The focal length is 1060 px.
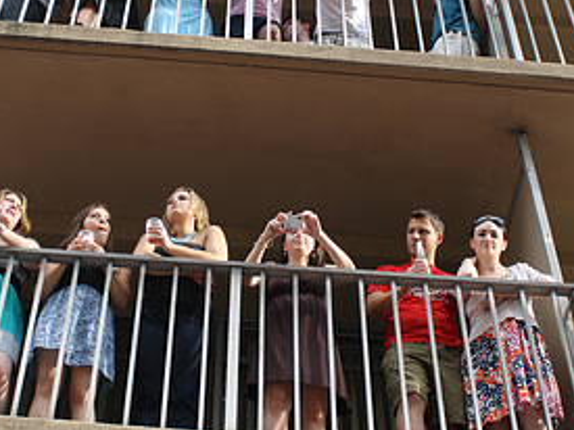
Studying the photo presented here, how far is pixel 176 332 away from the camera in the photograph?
18.1 feet

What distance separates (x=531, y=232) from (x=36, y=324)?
11.4 ft

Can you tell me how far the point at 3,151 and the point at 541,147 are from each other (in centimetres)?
375

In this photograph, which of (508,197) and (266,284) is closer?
(266,284)

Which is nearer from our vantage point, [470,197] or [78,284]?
[78,284]

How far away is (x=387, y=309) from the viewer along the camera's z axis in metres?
6.22

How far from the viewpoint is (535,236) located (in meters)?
7.07

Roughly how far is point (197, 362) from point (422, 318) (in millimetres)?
1335

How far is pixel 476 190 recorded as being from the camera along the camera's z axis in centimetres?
760

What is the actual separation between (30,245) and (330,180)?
252cm

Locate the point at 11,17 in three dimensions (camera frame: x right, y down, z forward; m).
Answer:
(-1.98, -1.41, 7.50)

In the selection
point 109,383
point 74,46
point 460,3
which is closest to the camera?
point 109,383

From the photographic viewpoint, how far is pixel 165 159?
742 cm

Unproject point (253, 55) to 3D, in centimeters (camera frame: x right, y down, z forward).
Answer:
(-22, -105, 695)

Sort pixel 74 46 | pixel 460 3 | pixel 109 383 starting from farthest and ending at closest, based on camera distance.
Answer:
pixel 460 3
pixel 74 46
pixel 109 383

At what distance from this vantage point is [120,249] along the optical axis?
25.3 ft

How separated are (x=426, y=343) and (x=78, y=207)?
3.04m

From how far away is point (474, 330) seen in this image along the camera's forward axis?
5.77 m

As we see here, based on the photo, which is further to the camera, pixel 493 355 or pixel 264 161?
pixel 264 161

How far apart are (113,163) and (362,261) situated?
1.96 metres

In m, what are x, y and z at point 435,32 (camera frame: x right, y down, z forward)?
(1.13, -1.39, 8.11)

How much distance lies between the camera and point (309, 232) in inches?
231

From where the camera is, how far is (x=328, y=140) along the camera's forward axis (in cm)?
733
